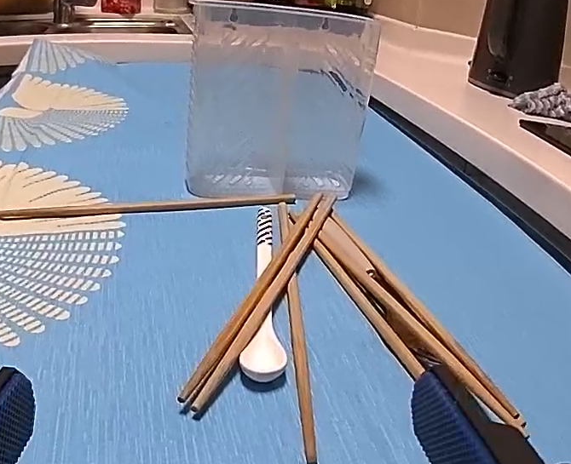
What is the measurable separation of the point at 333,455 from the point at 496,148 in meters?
0.389

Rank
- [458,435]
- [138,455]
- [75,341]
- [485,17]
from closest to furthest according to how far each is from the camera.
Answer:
[458,435]
[138,455]
[75,341]
[485,17]

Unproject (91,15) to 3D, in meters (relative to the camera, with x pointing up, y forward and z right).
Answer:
(0.540, 1.158, -0.469)

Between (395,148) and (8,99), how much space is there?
46.3 cm

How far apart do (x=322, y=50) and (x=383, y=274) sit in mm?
179

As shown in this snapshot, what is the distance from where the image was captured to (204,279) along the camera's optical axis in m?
0.317

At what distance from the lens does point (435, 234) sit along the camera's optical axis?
1.349ft

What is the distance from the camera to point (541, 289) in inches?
14.08

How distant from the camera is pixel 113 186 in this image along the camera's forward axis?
1.349ft

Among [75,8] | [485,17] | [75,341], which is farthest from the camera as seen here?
[75,8]

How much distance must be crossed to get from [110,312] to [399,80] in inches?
22.68

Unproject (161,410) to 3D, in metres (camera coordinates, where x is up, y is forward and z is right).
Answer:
(-0.080, 0.219, -0.054)

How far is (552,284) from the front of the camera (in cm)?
36.5

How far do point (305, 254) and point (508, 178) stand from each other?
9.81 inches

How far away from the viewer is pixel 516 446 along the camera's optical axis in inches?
3.32

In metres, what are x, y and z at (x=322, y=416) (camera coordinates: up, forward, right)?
(-0.084, 0.228, 0.018)

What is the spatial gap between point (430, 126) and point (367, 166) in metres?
0.138

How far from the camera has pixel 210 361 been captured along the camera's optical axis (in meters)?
0.236

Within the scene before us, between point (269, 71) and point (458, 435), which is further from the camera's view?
point (269, 71)

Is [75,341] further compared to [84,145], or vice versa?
[84,145]

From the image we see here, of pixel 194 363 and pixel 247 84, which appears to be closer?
pixel 194 363

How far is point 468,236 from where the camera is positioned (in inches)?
16.36

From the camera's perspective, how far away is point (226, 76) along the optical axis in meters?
0.384
